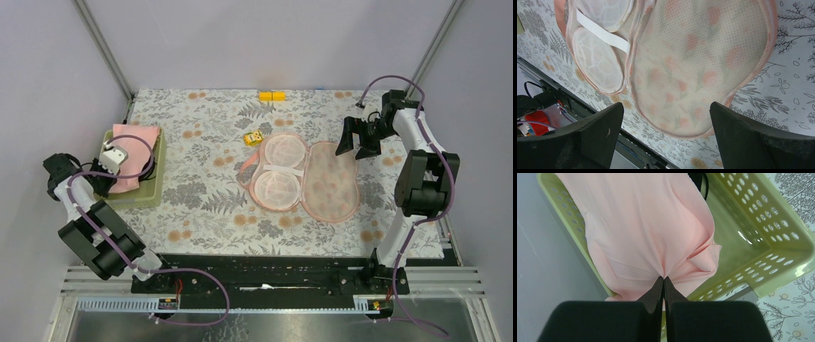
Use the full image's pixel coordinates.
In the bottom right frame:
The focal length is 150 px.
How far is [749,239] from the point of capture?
209 mm

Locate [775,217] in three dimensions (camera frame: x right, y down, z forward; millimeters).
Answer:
(107, -41, 146)

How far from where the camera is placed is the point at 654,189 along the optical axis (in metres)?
0.134

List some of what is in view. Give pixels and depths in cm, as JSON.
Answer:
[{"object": "pale green perforated basket", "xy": [784, 261], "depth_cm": 14.9}, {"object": "bra", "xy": [643, 226], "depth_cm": 13.6}]

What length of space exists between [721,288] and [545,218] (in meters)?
0.292

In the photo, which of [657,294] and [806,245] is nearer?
[657,294]

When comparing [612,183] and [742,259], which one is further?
[742,259]

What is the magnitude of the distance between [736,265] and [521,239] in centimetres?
35.7

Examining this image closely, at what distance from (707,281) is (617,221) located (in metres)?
0.154

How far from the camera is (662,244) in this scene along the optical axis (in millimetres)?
137

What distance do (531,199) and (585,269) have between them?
144 mm

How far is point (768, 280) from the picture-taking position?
0.453 feet

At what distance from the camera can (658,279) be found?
137 millimetres

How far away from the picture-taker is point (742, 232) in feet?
0.693

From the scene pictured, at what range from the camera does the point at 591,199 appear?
0.141 m

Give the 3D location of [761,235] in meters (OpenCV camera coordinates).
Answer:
(0.127, -0.032, 0.199)

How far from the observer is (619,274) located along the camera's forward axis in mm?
145
